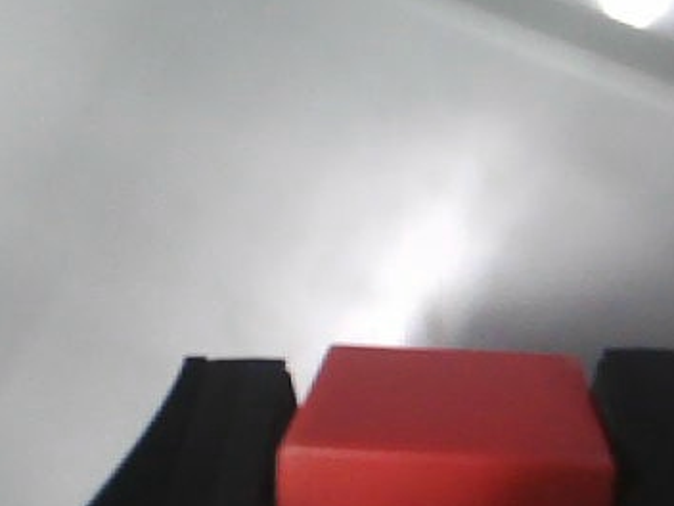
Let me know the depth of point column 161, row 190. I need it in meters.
Looks like 0.234 m.
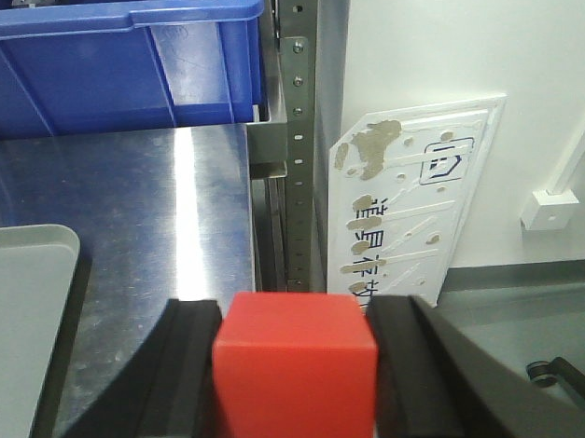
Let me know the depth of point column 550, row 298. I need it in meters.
Looks like 1.244 m.
